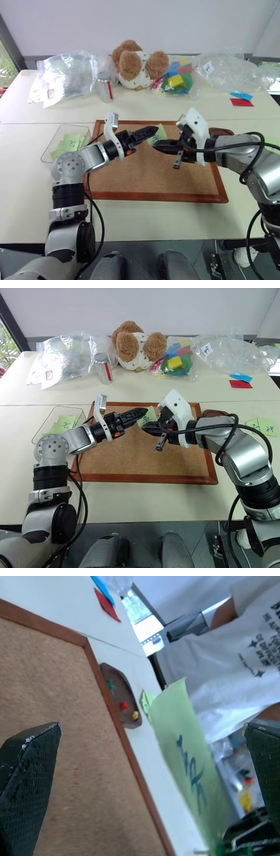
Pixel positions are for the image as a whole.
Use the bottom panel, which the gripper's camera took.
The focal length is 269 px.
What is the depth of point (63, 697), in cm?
23.9
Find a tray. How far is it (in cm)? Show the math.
Position in the image: (121, 695)
Edge pixels: (110, 665), (134, 728)
Apparent span = sqrt((134 - 110)^2 + (728 - 665)^2) = 67 px
Actual span: about 9.5 cm
Depth = focal length * actual span / apparent span = 269 * 9.5 / 67 = 38.1 cm
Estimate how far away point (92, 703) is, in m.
0.285
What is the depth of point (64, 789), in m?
0.189
